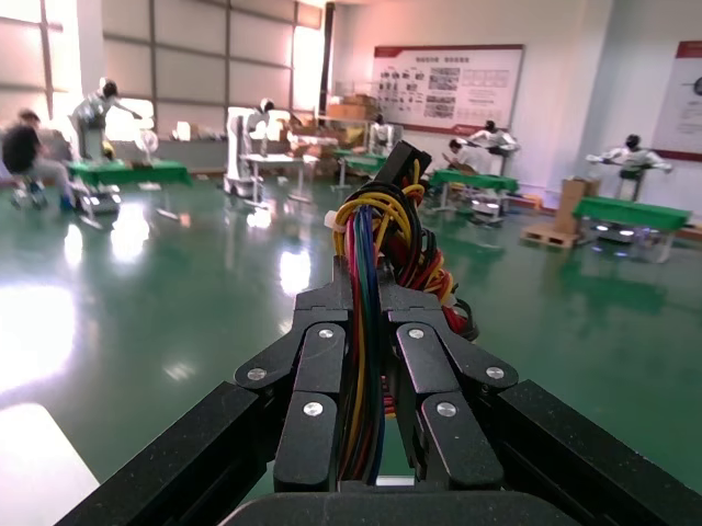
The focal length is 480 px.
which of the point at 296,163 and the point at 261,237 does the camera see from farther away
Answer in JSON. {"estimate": "point at 296,163"}
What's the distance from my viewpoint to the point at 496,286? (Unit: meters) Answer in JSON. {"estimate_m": 4.16}
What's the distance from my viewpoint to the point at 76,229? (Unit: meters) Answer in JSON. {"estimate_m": 4.49}
